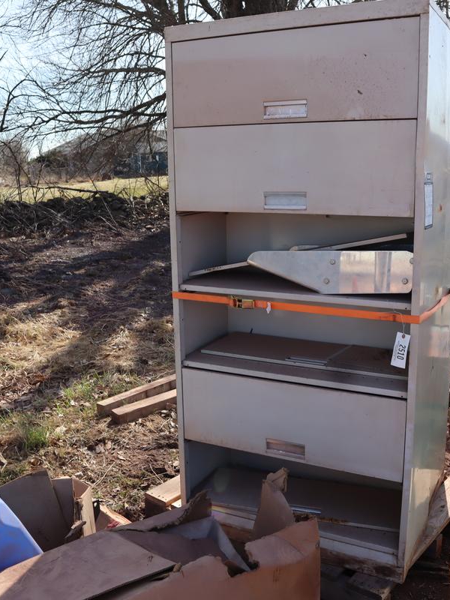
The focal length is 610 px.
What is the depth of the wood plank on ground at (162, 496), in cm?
317.6
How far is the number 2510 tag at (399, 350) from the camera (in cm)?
248.8
